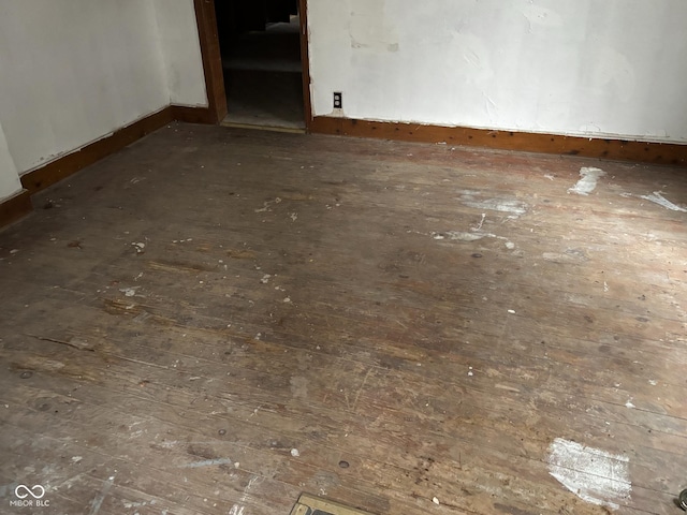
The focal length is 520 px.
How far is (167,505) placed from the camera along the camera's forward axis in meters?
1.46

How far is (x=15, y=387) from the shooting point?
186 centimetres

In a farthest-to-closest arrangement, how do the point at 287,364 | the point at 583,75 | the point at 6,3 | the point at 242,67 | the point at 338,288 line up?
the point at 242,67 > the point at 583,75 > the point at 6,3 > the point at 338,288 > the point at 287,364

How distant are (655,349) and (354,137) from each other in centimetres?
272

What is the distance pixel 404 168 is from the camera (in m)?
3.55

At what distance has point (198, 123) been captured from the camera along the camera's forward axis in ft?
14.6

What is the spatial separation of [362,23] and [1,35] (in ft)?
7.34

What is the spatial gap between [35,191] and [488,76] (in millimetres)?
3080

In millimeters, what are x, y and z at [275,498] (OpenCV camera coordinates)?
(-192, 680, 1474)

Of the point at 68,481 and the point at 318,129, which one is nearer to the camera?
the point at 68,481

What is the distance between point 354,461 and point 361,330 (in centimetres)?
62

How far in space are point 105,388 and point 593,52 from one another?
338 centimetres

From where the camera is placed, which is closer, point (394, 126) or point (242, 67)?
point (394, 126)

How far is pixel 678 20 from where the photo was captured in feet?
10.3

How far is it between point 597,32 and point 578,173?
88 cm

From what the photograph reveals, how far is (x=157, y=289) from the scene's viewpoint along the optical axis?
2.38m

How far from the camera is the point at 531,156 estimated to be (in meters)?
3.70

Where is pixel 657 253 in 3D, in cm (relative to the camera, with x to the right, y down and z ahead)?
(154, -2, 256)

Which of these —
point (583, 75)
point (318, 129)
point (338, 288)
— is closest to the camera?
point (338, 288)

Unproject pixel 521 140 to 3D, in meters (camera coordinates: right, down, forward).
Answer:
(1.28, -0.84, 3.75)

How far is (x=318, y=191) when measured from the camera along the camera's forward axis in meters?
3.25

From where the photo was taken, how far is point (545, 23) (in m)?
3.37

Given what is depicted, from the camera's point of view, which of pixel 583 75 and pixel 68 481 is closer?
pixel 68 481
